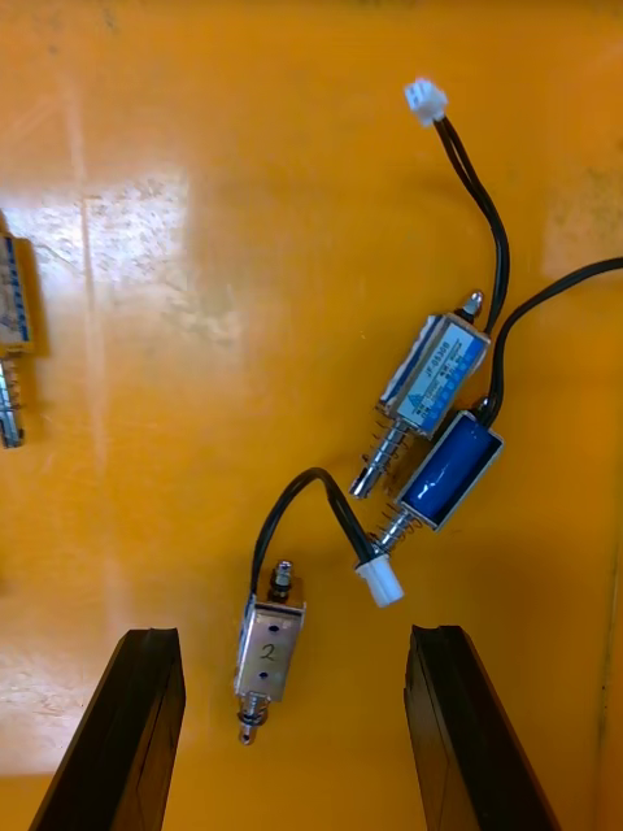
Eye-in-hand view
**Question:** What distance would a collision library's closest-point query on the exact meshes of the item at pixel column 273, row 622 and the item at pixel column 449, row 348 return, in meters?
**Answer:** 0.025

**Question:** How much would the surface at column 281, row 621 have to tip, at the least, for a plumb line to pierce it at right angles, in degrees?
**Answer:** 5

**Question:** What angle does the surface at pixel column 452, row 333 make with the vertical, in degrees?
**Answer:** 86

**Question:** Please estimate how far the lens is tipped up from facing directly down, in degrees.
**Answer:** 12

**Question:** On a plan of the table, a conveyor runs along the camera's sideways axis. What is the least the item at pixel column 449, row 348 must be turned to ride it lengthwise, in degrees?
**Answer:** 59

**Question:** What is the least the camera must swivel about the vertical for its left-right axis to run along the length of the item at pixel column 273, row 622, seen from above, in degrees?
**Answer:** 77

